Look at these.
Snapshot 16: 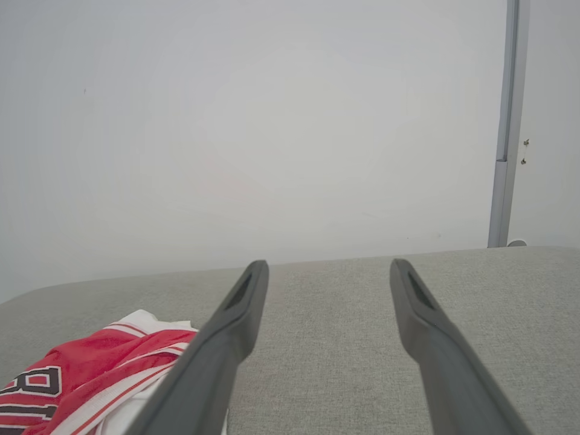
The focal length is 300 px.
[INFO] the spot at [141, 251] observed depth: 72 cm
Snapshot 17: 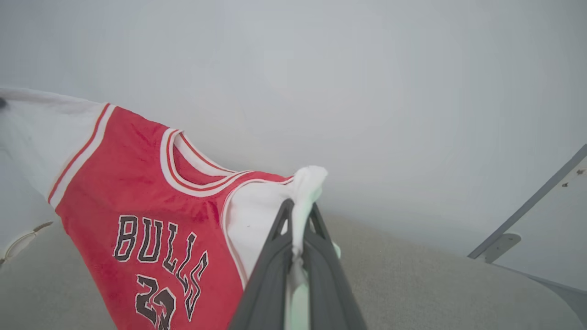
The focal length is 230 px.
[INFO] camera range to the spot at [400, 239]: 45 cm
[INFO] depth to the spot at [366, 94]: 42 cm
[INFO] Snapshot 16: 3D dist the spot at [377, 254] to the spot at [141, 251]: 53 cm
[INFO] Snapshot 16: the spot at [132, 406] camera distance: 23 cm
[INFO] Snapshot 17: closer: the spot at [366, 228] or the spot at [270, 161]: the spot at [366, 228]
